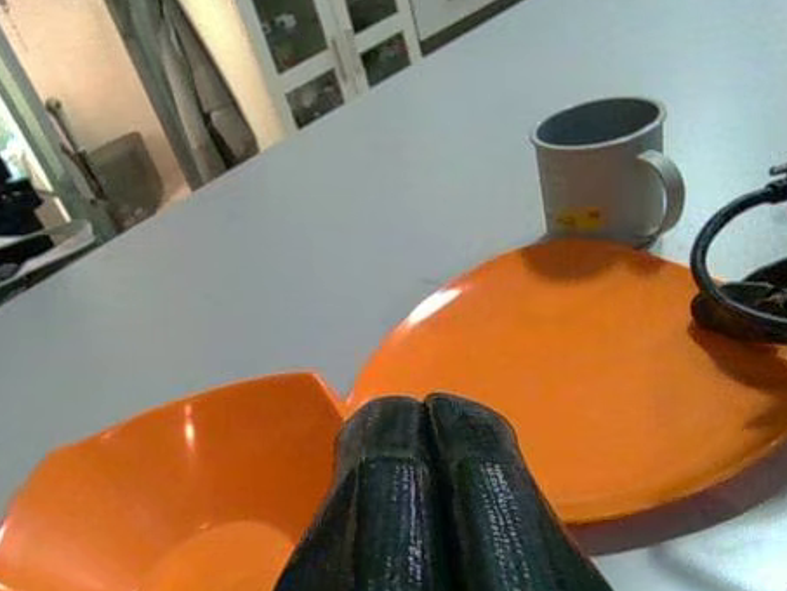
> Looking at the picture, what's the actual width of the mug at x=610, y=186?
I'd say 0.083 meters.
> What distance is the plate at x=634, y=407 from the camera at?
I'd estimate 0.350 meters.
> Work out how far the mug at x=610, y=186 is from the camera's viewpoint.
About 0.439 meters from the camera.
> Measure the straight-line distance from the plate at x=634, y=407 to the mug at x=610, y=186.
That's roughly 0.161 meters.
